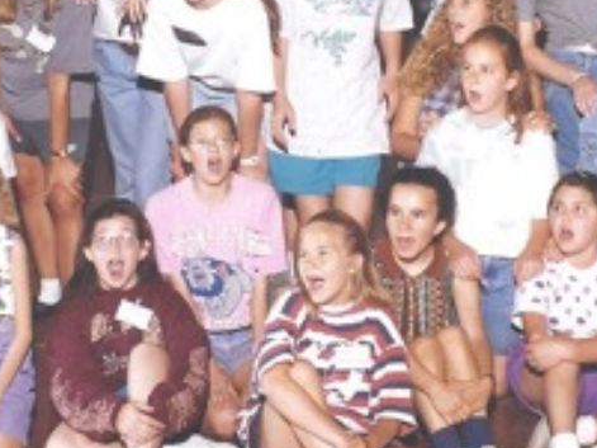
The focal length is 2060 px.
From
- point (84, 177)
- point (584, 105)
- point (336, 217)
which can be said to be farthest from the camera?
point (84, 177)

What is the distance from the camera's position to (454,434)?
4681 mm

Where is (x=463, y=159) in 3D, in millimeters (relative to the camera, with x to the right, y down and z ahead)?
(421, -165, 5273)

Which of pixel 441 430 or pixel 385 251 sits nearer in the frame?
pixel 441 430

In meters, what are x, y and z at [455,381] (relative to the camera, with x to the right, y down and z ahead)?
(0.36, 0.36, 4.75)

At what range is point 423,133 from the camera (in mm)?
5519

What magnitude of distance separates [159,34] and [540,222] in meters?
1.16

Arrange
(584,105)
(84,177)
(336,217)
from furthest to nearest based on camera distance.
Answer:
(84,177), (584,105), (336,217)

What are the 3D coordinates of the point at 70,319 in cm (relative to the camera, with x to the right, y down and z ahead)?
(-54, 22, 487)

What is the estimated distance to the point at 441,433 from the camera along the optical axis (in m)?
4.68

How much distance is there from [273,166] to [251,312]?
683 millimetres

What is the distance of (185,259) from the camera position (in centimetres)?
511

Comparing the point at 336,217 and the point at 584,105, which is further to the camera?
the point at 584,105

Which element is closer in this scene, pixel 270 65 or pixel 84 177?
pixel 270 65

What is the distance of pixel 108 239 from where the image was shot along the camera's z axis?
15.8 feet

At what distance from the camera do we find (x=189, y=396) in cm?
483

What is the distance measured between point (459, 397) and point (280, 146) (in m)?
1.21

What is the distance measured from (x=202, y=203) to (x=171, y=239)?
0.38 ft

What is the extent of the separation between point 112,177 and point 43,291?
1837mm

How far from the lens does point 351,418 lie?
4614mm

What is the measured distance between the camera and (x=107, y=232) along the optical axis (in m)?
4.83

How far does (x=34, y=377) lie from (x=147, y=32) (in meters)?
0.97

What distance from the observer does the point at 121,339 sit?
4859 millimetres
